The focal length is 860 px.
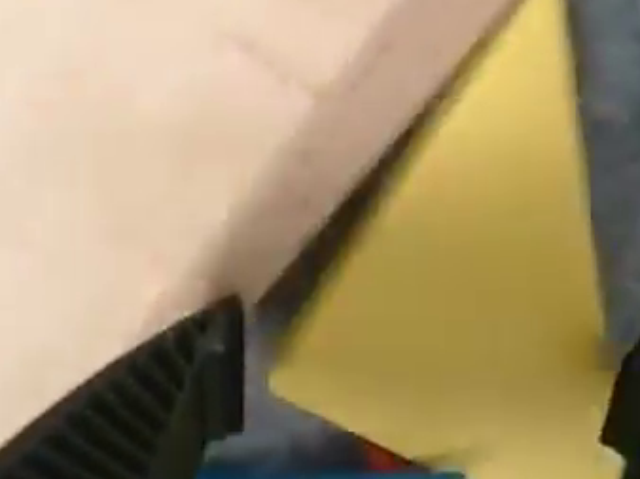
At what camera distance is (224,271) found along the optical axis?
121 millimetres

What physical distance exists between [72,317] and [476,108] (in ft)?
0.214

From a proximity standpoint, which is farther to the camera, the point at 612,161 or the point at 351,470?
the point at 351,470

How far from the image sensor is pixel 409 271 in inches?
4.56

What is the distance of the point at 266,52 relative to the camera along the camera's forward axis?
4.19 inches

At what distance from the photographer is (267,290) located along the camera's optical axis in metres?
0.128

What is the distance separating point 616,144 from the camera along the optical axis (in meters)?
0.117

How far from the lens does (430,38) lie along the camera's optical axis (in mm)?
103

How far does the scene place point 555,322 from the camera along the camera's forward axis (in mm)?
120

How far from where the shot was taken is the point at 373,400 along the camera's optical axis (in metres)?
0.126

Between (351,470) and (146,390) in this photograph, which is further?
(351,470)

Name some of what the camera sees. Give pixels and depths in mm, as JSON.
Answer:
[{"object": "yellow triangle", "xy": [478, 228], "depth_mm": 113}]

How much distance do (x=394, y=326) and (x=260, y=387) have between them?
0.089 feet

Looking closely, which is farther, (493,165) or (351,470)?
(351,470)

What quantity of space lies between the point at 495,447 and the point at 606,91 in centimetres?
5.4

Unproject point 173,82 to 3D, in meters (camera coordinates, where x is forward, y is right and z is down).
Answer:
(0.109, -0.019, -0.020)

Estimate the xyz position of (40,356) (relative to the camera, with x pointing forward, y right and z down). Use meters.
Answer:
(0.129, -0.042, 0.018)
